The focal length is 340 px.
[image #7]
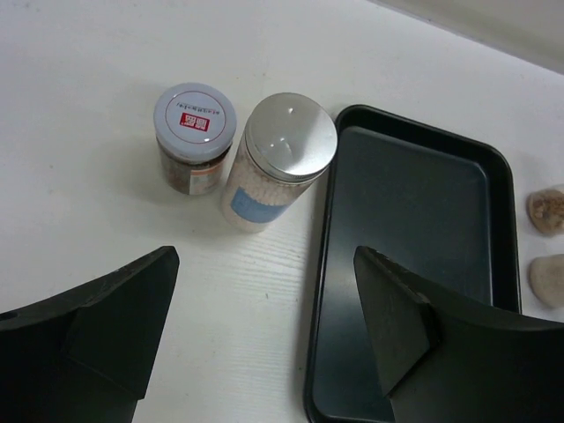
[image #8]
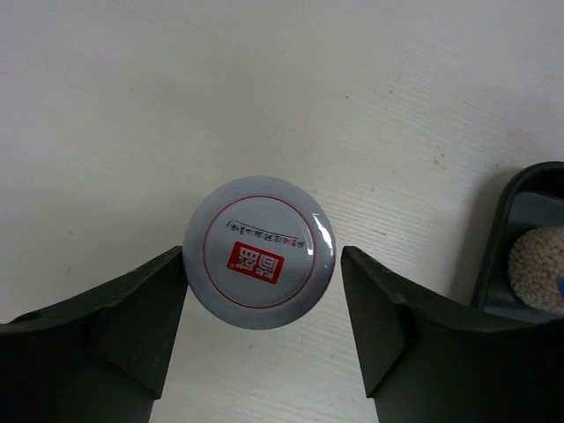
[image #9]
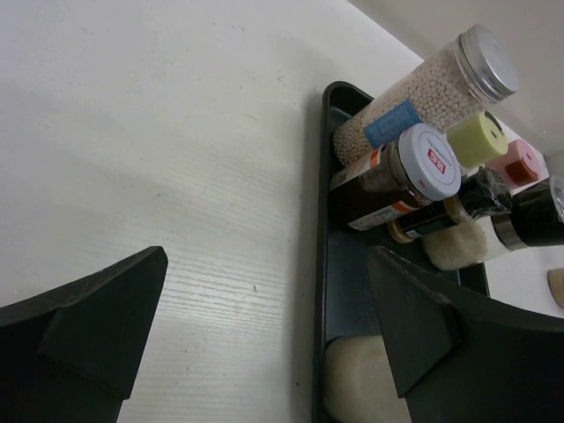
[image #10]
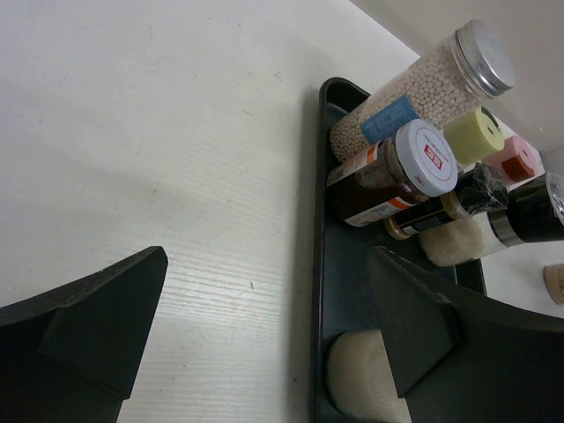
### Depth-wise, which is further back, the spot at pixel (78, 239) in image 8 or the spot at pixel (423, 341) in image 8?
spot at pixel (78, 239) in image 8

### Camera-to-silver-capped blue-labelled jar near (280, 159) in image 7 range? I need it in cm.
20.6

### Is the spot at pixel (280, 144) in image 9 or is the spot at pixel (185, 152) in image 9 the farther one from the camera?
spot at pixel (280, 144) in image 9

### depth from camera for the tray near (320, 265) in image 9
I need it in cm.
26.1

